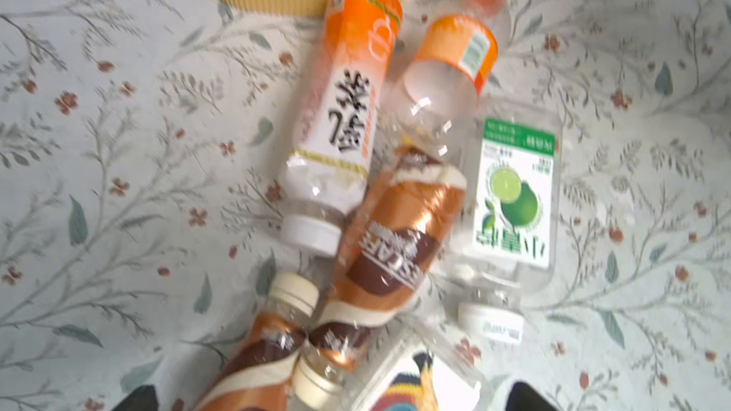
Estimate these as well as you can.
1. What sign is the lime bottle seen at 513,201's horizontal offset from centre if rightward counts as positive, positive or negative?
Positive
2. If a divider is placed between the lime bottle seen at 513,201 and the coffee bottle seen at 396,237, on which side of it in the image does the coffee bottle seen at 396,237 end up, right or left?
Left
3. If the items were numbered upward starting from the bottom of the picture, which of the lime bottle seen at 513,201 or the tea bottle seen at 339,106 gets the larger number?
The tea bottle
